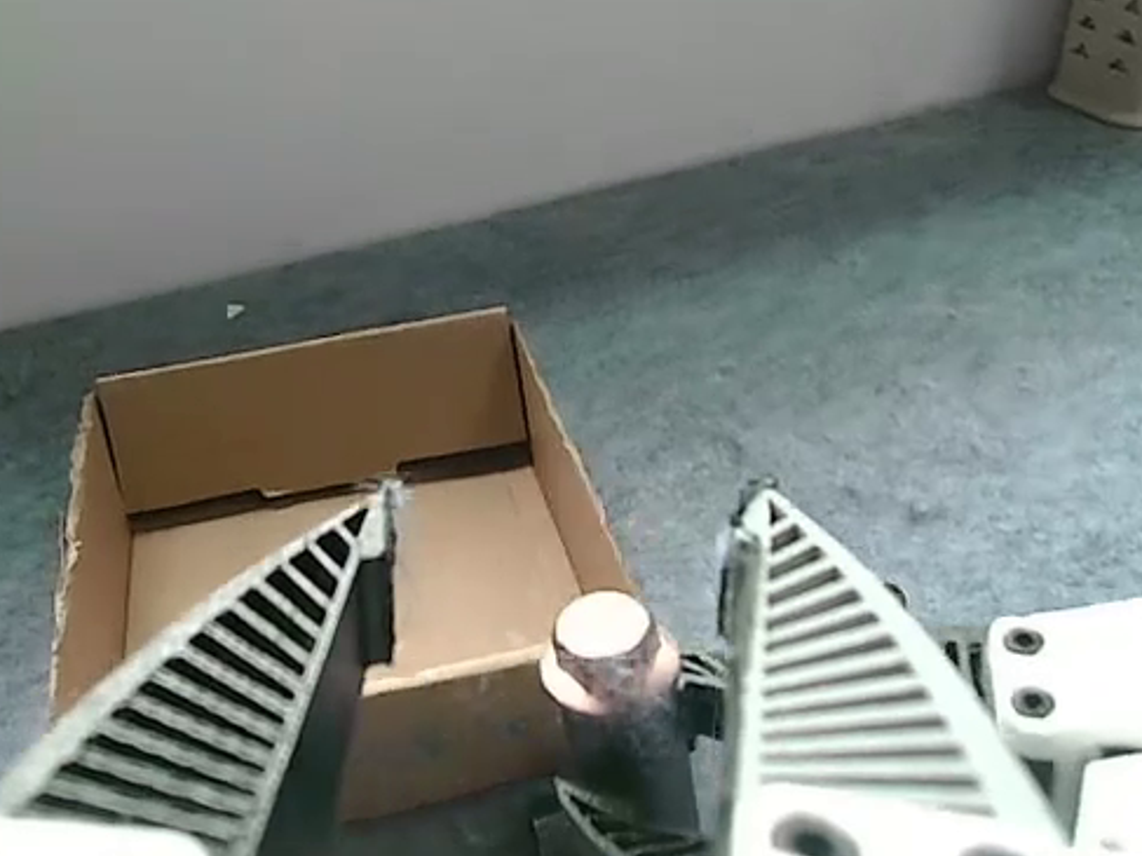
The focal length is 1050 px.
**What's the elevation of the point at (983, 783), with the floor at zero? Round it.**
about 0.20 m

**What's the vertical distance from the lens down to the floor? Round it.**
about 0.27 m

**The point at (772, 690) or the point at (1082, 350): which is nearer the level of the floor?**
the point at (1082, 350)

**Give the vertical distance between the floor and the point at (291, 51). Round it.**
about 0.10 m

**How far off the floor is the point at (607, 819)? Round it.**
about 0.12 m

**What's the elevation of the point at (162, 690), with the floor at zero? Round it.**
about 0.19 m

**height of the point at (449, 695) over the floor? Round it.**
about 0.05 m

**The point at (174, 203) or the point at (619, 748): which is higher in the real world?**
the point at (619, 748)

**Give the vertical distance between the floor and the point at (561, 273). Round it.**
about 0.00 m

